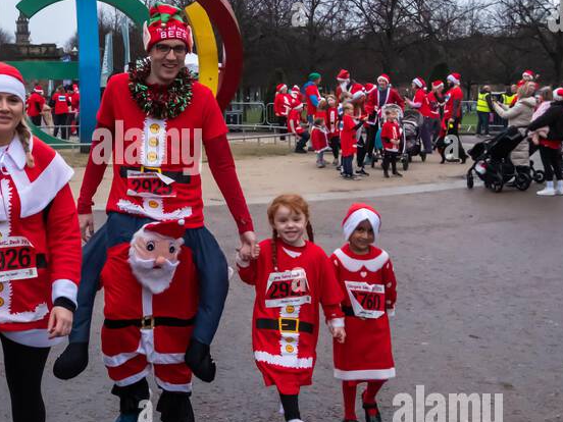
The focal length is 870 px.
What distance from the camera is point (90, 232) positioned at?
14.9 feet

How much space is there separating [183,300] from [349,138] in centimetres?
1381

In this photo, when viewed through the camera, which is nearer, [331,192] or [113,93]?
[113,93]

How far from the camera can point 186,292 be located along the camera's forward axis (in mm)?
4260

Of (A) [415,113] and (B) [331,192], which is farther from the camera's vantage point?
(A) [415,113]

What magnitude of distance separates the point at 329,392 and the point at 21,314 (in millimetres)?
2596

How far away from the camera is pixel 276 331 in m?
4.52

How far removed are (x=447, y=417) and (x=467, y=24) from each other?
47.4m

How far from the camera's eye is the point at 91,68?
20152mm

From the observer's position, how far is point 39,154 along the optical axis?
343 cm

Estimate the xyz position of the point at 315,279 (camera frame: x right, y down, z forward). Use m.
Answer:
(0.17, 0.36, 4.64)

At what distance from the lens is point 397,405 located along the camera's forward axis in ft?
17.2

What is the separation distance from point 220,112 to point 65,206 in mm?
1384

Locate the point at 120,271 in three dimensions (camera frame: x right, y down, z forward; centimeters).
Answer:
(-78, 30, 417)

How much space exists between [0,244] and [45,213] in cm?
25

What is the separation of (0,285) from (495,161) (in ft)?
45.7

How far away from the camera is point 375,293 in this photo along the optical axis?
4753 millimetres

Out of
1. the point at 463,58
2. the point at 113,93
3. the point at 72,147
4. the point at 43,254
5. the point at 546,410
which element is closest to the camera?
the point at 43,254

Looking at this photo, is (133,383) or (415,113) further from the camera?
(415,113)

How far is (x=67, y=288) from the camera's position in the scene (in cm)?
329

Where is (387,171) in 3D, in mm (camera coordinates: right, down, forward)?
(2164, -829, 18827)

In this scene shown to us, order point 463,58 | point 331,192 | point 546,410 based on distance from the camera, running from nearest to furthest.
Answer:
point 546,410 < point 331,192 < point 463,58

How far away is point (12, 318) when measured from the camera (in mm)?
3238
